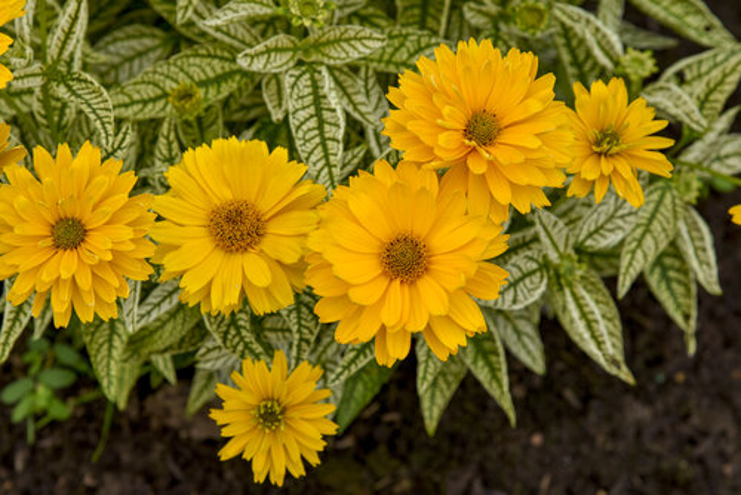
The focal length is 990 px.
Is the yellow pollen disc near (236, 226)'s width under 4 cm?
Yes.
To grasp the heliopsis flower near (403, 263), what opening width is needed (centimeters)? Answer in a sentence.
The width across the heliopsis flower near (403, 263) works out to 6.7 cm.
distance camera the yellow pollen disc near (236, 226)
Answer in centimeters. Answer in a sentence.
Seen from the camera, the yellow pollen disc near (236, 226) lies at a depth of 34.2 cm.
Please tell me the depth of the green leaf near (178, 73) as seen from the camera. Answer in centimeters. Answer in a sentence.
The camera's distance to the green leaf near (178, 73) comes out to 41.1 cm.
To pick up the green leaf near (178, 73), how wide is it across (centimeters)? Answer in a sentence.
A gripper closing on the green leaf near (178, 73) needs an opening of about 2.4 cm.
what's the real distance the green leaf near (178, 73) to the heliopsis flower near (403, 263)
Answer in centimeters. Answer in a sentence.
A string stretched from the green leaf near (178, 73) to the heliopsis flower near (403, 263) would measure 14.2 cm.
